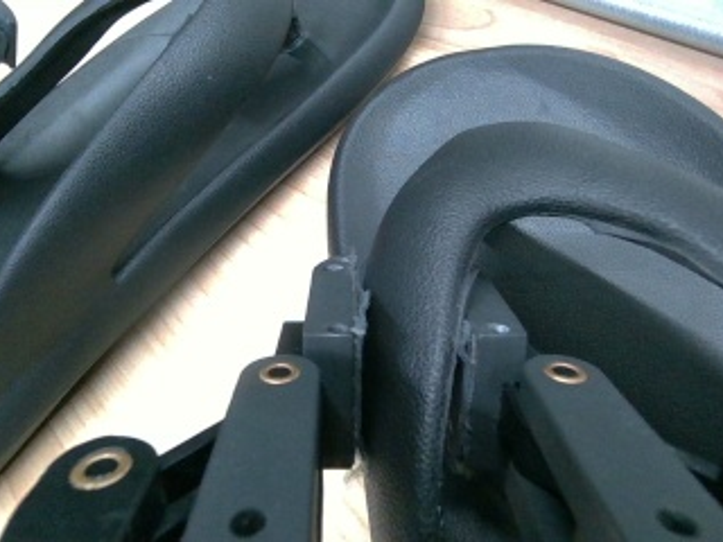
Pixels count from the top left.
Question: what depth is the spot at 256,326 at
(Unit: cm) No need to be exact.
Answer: The spot at 256,326 sits about 15 cm away.

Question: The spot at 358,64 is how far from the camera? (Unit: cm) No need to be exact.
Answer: 17 cm, roughly.

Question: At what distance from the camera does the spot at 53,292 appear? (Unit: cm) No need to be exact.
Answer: It's roughly 13 cm from the lens.

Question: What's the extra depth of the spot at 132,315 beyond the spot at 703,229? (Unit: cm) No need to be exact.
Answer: The spot at 132,315 is farther by 6 cm.

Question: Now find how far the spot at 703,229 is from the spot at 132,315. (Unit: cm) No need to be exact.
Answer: Somewhere around 15 cm.

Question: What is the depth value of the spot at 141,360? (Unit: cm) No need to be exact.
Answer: Looks like 16 cm.

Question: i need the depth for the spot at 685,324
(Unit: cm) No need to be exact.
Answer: It's about 9 cm away.

